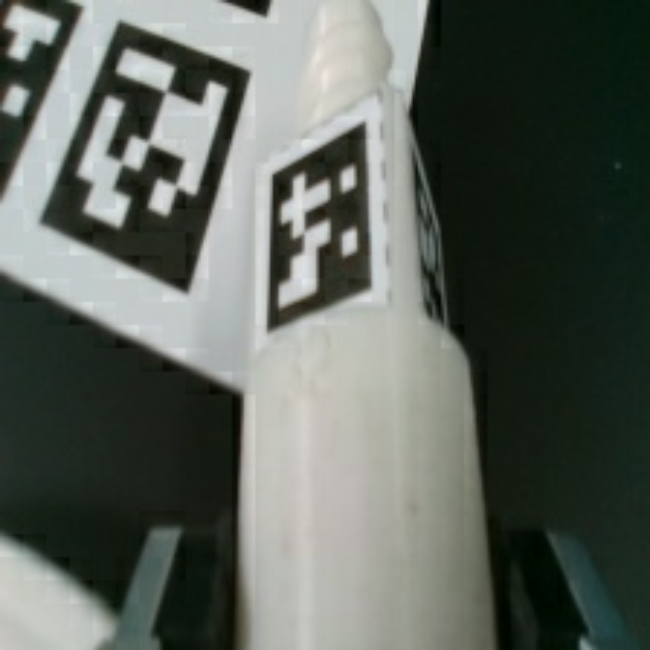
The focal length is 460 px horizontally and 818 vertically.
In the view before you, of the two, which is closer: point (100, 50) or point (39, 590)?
point (39, 590)

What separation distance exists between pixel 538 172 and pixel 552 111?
0.048 ft

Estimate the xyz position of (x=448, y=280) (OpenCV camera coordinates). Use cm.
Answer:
(3.3, -0.6, 12.7)

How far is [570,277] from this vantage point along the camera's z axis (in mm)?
126

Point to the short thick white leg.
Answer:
[355,436]

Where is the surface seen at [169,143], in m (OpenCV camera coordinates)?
(-0.049, -0.030, 0.140)

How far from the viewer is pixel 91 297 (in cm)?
12.7

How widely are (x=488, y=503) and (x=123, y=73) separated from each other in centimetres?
13.1

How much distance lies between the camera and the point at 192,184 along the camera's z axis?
0.447ft

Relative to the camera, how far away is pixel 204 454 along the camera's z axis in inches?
4.53

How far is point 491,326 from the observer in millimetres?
122

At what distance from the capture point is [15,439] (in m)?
0.117

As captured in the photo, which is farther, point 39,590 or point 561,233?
point 561,233

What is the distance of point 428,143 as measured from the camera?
0.454ft

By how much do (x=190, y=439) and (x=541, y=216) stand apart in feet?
0.336

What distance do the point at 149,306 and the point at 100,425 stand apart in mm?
21

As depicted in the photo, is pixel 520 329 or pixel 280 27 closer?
pixel 520 329

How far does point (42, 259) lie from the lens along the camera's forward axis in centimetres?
13.0
